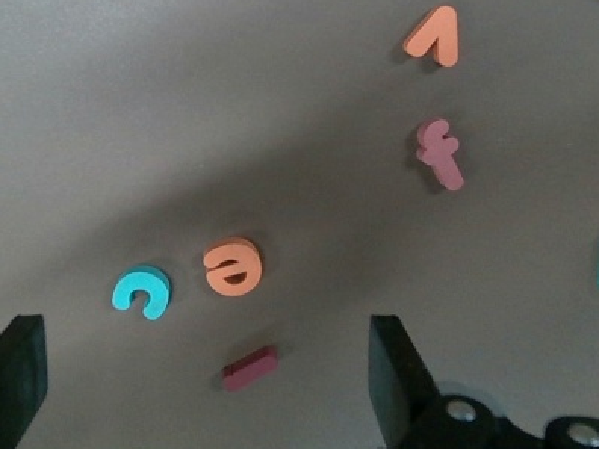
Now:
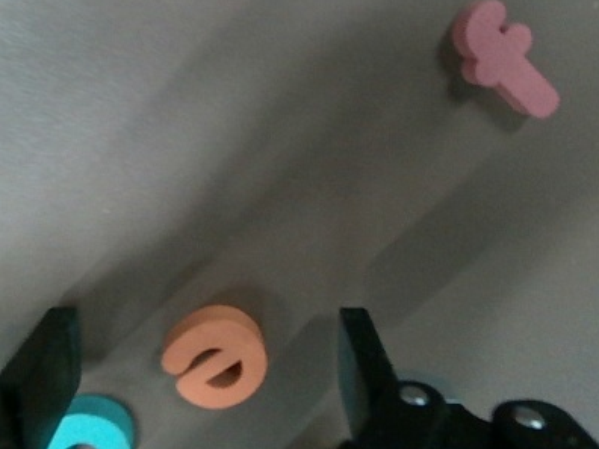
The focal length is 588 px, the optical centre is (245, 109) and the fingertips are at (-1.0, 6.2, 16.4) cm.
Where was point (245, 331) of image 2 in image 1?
[254, 255]
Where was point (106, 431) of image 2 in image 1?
[157, 286]
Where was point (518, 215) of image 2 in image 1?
[424, 240]
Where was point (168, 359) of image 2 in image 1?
[207, 258]
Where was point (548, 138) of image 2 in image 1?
[453, 202]
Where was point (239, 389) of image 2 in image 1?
[241, 287]
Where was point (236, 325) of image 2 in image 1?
[250, 251]
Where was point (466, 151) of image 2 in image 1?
[406, 197]
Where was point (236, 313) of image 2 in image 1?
[251, 245]
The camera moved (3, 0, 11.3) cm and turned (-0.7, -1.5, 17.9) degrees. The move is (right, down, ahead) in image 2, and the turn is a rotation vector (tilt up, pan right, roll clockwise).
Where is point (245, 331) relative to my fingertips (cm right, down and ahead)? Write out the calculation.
In image 1: (254, 255)
Lens distortion: small
With the camera's turn undone = (254, 255) rotated by (0.7, 1.5, -17.9) degrees = (312, 236)
Shift in y = 236 - 331 = -95 px
Pixels from centre = 236 - 109 = 127 px
Depth = (focal length * move down - pixels from centre * move ahead) / shift = (588 * 0 - 127 * 11.3) / (-95) = (0 - 1435.1) / (-95) = -1435.1 / (-95) = 15.1 cm
Right of the camera = (x - centre x) * depth / focal length = (245 - 245) * 15.1 / 588 = 0.0 cm
Down from the camera = (y - centre y) * depth / focal length = (331 - 109) * 15.1 / 588 = 5.7 cm
Offset = (right, down, depth) - fingertips = (0.0, 5.7, 15.1) - (-1.0, 6.2, 16.4) = (1.0, -0.5, -1.3) cm
Would the fingertips close on that exact spot? yes
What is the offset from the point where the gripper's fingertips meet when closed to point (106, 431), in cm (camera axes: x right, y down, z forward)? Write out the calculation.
In image 1: (157, 286)
Lens distortion: small
With the camera's turn undone = (157, 286) rotated by (0.7, 1.5, -17.9) degrees = (230, 294)
Shift in y = 294 - 431 = -137 px
Pixels from centre = 294 - 109 = 185 px
Depth = (focal length * move down - pixels from centre * move ahead) / shift = (588 * 0 - 185 * 11.3) / (-137) = (0 - 2090.5) / (-137) = -2090.5 / (-137) = 15.3 cm
Right of the camera = (x - centre x) * depth / focal length = (106 - 245) * 15.3 / 588 = -3.6 cm
Down from the camera = (y - centre y) * depth / focal length = (431 - 109) * 15.3 / 588 = 8.4 cm
Offset = (right, down, depth) - fingertips = (-3.6, 8.4, 15.3) - (-1.0, 6.2, 16.4) = (-2.6, 2.2, -1.1) cm
Would the fingertips close on that exact spot? no
